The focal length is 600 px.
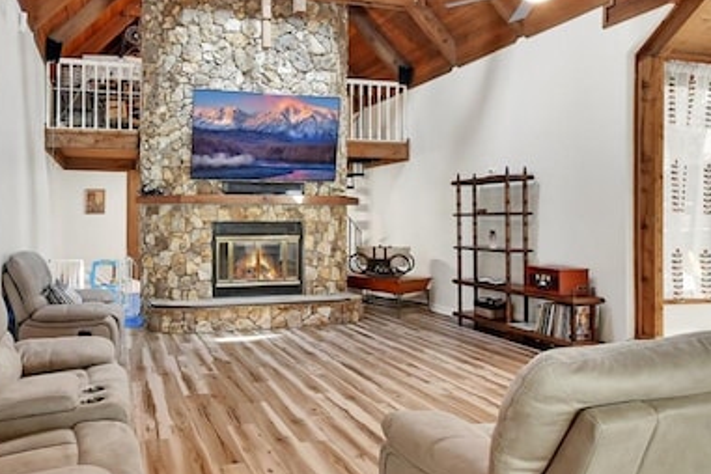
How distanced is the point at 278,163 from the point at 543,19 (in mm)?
3259

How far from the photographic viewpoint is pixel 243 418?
150 inches

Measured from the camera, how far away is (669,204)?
5.89 m

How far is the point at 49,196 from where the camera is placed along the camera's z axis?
8093 millimetres

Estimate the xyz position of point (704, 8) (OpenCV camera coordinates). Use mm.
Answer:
(2816, -1869, 5461)

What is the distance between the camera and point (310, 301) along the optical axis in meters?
7.21

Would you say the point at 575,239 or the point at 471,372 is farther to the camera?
the point at 575,239

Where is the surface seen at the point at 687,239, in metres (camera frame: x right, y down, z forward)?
(2.97, 0.04, 5.97)

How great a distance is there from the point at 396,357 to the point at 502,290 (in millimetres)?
1687

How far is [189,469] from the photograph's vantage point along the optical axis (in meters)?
2.99

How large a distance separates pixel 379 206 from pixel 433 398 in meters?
6.05

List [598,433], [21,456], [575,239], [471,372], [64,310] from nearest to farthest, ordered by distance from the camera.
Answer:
1. [598,433]
2. [21,456]
3. [64,310]
4. [471,372]
5. [575,239]

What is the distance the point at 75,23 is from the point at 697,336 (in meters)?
7.62

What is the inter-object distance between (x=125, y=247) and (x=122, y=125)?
2329 mm

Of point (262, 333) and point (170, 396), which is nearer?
point (170, 396)

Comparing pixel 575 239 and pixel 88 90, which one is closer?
pixel 575 239

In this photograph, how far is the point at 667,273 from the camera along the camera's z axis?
5.89m

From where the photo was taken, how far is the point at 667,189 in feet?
19.3

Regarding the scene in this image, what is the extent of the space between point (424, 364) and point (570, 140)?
2.77 m

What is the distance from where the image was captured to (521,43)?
23.3ft

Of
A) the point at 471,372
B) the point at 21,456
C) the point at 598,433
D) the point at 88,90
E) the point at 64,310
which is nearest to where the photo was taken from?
the point at 598,433

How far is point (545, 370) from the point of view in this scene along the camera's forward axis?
1469mm

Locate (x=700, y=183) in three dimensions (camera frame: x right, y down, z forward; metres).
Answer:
(3.10, -0.48, 6.03)
